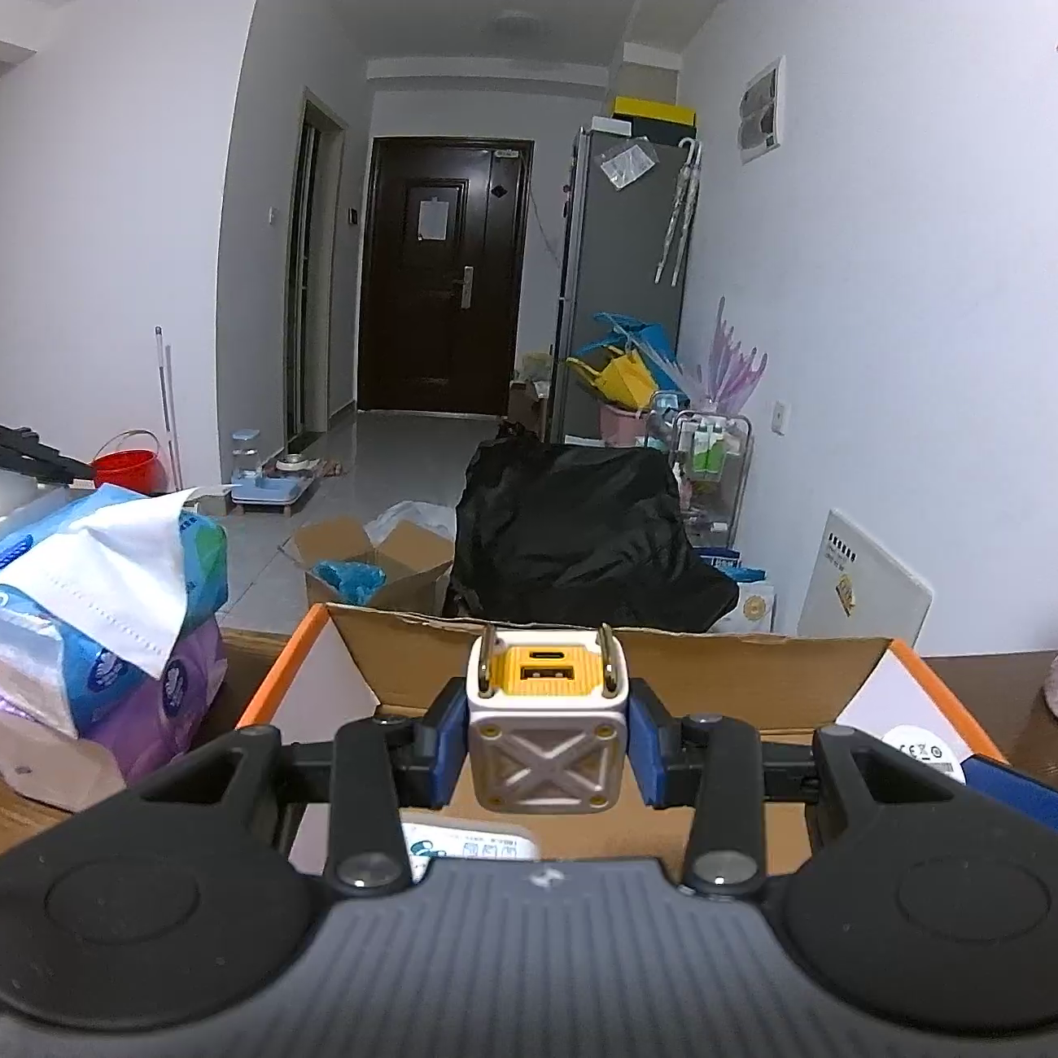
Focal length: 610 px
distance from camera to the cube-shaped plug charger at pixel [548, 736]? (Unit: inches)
roughly 5.2 in
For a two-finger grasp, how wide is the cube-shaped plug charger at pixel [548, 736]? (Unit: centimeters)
roughly 3.5 cm
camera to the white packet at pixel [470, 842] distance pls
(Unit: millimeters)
roughly 204 mm
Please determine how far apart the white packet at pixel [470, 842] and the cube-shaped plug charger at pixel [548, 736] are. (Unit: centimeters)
roughly 10.3 cm
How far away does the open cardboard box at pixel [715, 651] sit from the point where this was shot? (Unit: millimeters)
roughly 315 mm
